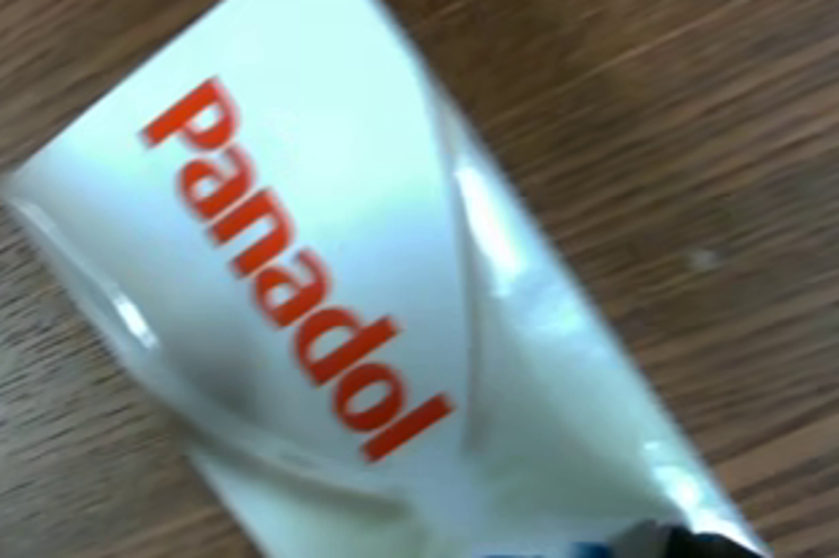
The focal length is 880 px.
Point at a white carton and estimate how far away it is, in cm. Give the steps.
Pixel: (319, 281)
Opposite edges: (238, 517), (569, 280)
Size in pixels = sqrt((569 - 238)**2 + (517 - 280)**2) = 407 px
Physical size ~ 4.7 cm
Depth = focal length * physical size / size in pixels = 880 * 4.7 / 407 = 10.2 cm
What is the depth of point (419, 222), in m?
0.095
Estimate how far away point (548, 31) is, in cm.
11.7
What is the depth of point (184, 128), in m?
0.097
